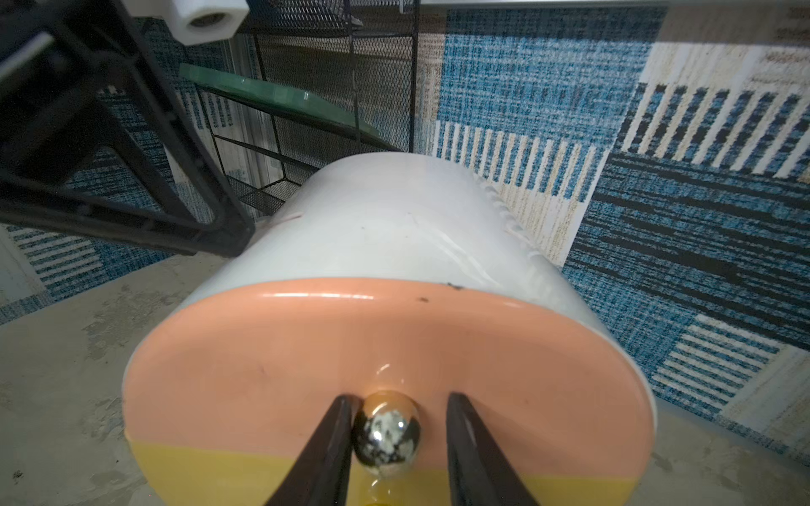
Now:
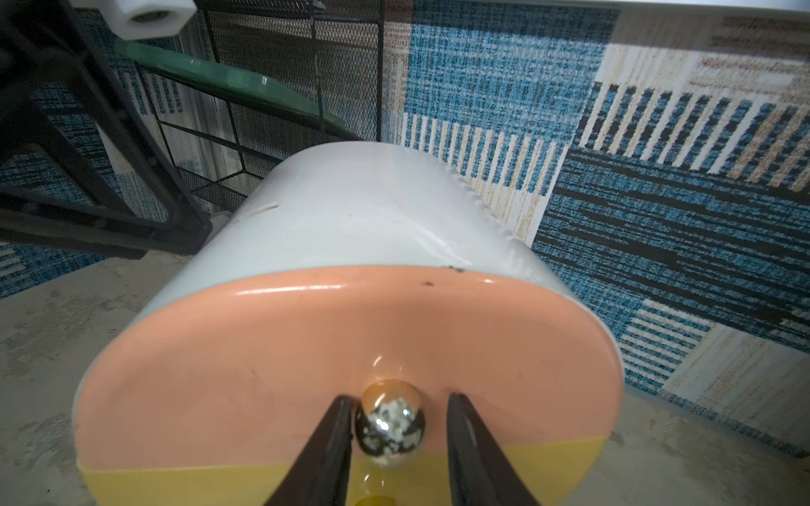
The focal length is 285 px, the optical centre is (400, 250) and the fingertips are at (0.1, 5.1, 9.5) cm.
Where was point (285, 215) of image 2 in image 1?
[306, 225]
